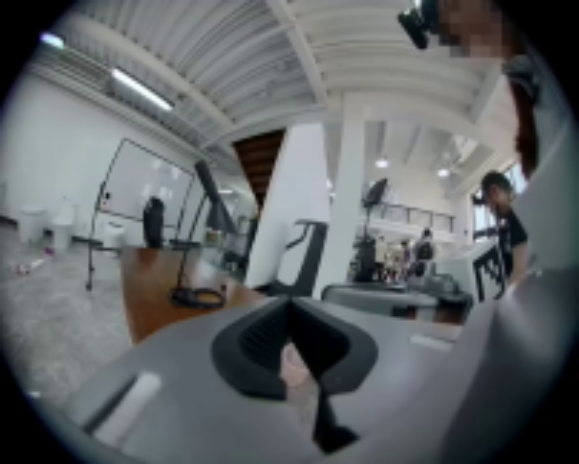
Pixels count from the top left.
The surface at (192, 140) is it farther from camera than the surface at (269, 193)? Yes.
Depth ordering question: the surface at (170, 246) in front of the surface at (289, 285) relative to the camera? No.
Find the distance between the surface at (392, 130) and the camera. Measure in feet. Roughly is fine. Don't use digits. Seven feet.
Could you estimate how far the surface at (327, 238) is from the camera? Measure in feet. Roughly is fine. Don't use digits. Three feet.
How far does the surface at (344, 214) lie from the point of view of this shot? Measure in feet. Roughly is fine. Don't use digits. Three feet.
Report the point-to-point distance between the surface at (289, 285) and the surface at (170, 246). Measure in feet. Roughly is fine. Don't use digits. Ten feet.
